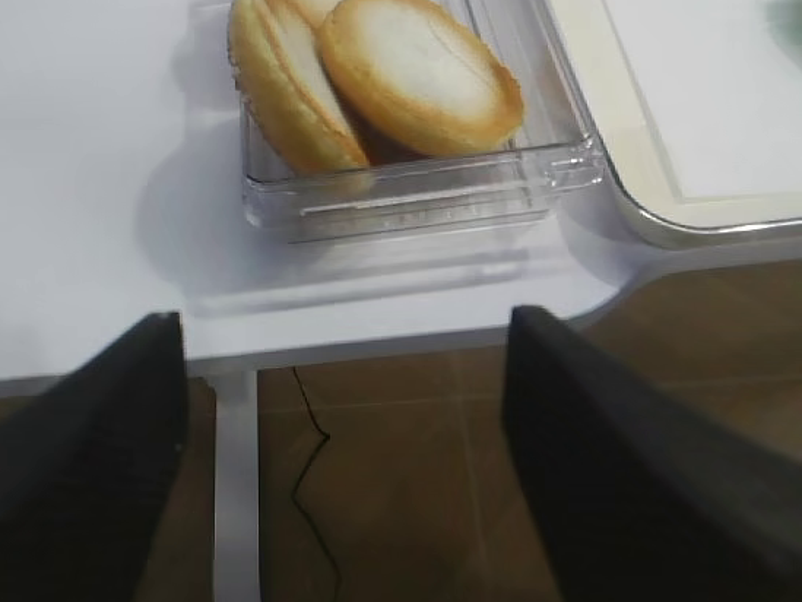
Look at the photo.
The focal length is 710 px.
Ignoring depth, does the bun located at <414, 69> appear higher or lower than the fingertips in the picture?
In the picture, the bun located at <414, 69> appears higher than the fingertips.

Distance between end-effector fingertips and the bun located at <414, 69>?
My estimate: 20.8 cm.

